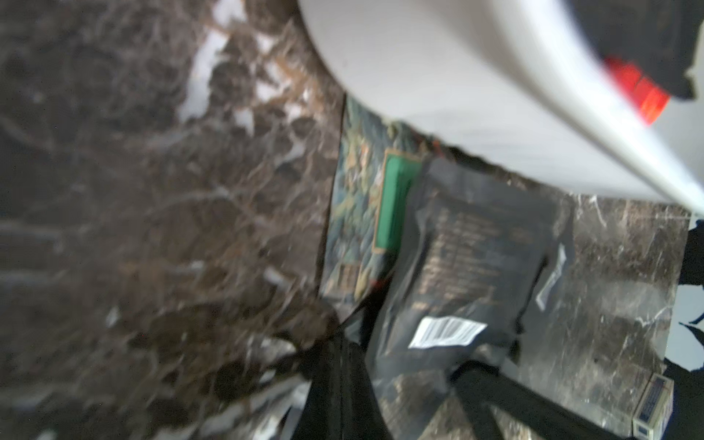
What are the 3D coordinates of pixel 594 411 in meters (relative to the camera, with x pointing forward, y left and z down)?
(0.261, -0.264, 0.196)

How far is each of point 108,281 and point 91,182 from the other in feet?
0.08

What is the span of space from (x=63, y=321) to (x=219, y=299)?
34 mm

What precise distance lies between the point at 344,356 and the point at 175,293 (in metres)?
0.06

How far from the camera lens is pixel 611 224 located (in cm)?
23.2

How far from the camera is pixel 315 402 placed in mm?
66

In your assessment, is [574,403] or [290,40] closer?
[290,40]

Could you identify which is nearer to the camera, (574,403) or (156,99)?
(156,99)

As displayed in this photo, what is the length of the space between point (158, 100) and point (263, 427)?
0.340 feet

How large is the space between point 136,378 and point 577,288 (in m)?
0.29

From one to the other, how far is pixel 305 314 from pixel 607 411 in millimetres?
408

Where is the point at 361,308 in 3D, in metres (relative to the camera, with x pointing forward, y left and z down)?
(0.101, -0.006, 0.036)

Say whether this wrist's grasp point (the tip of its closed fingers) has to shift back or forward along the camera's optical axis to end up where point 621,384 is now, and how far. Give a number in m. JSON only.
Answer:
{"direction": "forward", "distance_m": 0.204}

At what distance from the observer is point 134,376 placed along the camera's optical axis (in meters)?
0.07

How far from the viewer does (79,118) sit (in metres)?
0.06

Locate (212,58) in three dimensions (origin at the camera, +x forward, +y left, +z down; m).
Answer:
(0.070, 0.038, -0.041)

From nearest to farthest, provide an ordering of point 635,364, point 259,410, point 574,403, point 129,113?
point 129,113 → point 259,410 → point 574,403 → point 635,364

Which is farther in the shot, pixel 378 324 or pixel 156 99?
pixel 378 324

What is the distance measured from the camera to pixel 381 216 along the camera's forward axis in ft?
0.31

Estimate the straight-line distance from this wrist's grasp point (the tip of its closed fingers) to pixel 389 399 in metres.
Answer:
0.04

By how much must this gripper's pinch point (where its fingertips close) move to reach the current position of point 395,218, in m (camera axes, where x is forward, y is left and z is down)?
(0.003, -0.020, -0.049)

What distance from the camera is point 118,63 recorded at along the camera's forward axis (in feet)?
0.20

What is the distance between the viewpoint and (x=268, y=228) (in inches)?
3.22

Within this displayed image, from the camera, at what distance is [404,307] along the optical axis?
97 millimetres

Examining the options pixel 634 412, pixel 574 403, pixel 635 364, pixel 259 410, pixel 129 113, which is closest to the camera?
pixel 129 113

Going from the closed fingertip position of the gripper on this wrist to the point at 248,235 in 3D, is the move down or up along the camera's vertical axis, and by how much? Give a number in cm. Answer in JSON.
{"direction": "up", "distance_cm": 4.4}

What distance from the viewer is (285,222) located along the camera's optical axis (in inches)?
3.31
